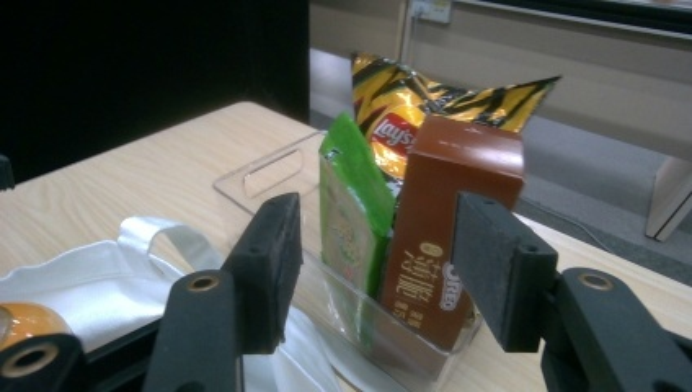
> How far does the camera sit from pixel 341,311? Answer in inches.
10.9 in
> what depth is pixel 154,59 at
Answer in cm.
119.8 cm
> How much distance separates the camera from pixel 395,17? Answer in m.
1.500 m
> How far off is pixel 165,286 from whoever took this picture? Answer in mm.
224 mm
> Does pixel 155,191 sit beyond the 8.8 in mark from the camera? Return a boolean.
True
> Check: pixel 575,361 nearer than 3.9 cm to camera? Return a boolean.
False
